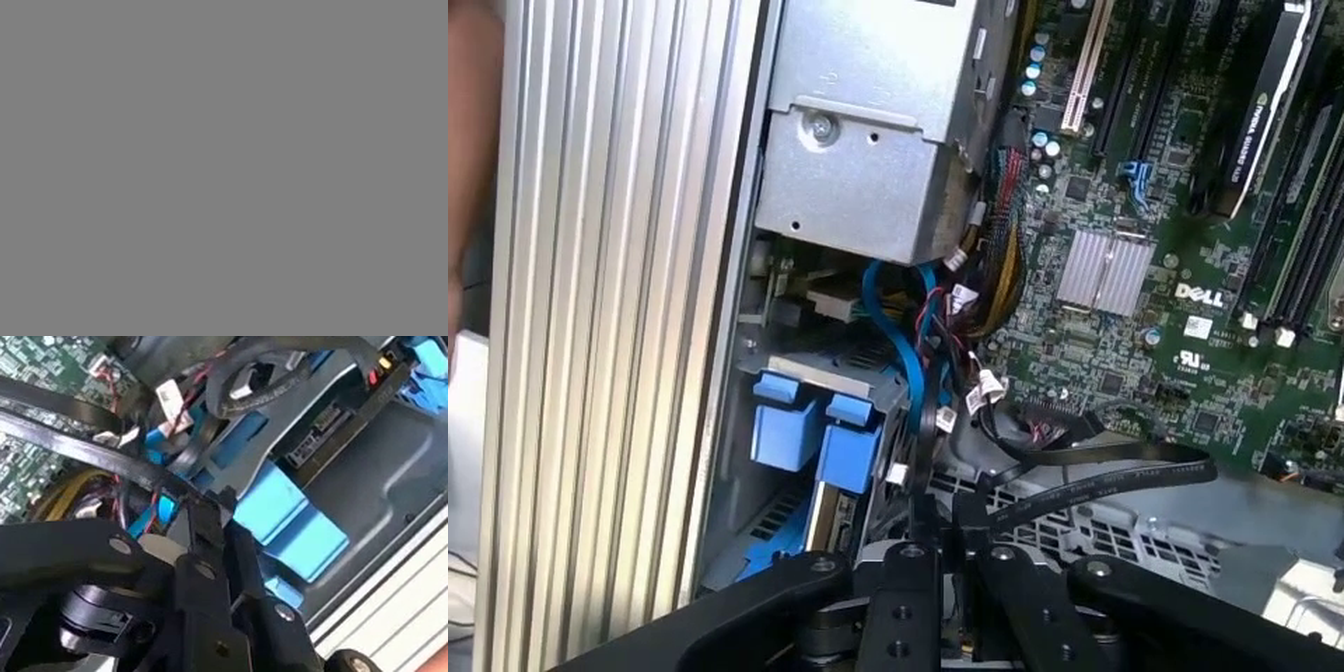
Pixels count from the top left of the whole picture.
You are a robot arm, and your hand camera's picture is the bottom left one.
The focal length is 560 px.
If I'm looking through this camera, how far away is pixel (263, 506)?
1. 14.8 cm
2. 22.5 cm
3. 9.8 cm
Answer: 2
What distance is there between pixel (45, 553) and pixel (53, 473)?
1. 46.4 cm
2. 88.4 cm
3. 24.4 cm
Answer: 3
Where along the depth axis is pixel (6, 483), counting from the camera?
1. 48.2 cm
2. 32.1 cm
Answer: 2
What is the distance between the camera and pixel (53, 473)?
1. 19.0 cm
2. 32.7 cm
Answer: 2
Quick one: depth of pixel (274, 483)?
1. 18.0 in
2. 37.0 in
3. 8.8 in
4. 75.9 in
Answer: 3
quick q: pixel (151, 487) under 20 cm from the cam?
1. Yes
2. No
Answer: 1
